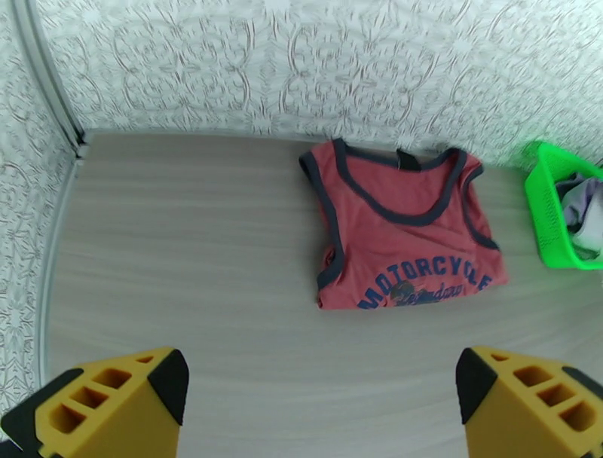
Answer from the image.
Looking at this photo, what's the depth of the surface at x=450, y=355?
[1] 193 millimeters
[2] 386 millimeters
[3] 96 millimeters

[2]

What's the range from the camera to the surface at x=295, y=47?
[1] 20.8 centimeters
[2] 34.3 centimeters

[2]

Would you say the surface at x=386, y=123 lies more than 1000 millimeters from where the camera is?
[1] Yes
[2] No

[2]

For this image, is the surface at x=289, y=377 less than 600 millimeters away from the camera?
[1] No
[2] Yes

[2]

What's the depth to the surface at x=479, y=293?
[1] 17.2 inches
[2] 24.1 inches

[1]

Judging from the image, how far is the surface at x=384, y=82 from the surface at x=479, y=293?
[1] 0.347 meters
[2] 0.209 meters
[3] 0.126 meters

[1]

